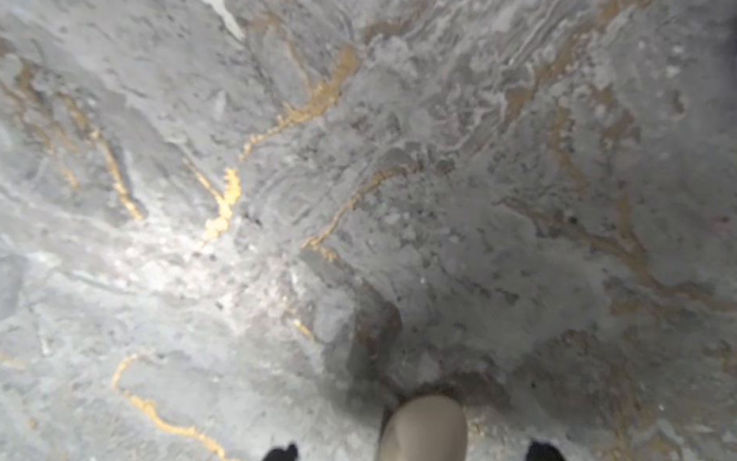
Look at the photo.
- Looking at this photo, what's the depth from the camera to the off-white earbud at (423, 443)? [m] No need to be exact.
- 0.11 metres
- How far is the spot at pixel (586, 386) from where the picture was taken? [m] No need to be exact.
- 0.11 metres
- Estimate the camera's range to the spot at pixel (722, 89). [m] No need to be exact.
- 0.09 metres
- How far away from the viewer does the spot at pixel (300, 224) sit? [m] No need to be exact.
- 0.11 metres
